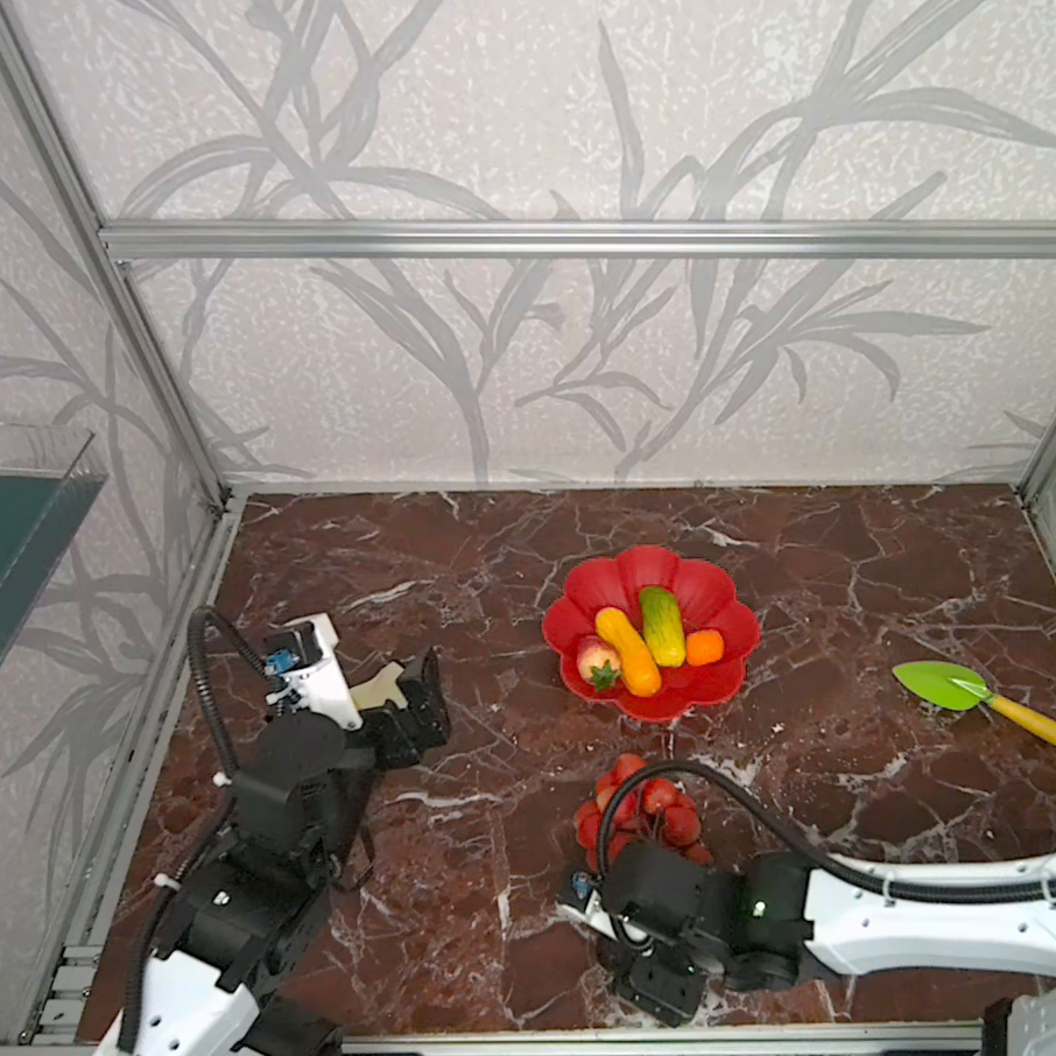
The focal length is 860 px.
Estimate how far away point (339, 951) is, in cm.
83.9
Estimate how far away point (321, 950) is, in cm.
84.1
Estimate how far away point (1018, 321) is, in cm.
108.0
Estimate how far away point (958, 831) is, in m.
0.921
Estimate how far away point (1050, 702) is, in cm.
102.5
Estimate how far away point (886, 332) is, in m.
1.095
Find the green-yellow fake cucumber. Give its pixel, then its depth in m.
(661, 614), 1.044 m
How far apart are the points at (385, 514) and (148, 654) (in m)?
0.354
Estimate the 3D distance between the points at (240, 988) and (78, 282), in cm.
80.6
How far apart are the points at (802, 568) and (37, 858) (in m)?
0.947
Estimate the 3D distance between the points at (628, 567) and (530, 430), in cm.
25.4
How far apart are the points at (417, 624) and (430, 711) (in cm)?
42.8
